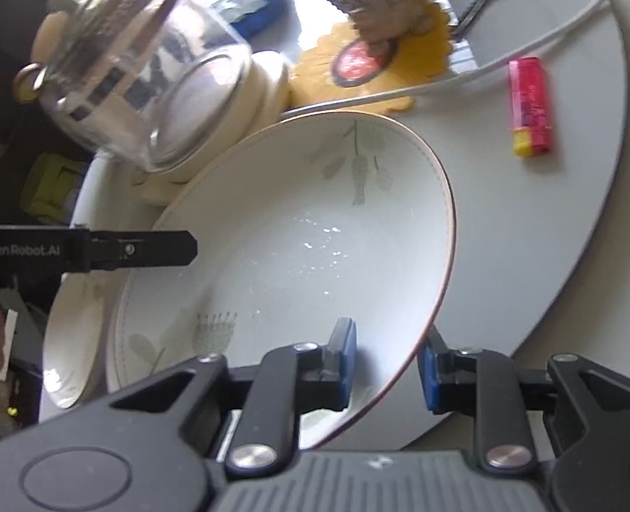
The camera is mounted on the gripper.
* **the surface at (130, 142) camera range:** 41.8 cm.
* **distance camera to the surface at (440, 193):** 14.7 cm.
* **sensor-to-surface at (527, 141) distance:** 23.6 cm.
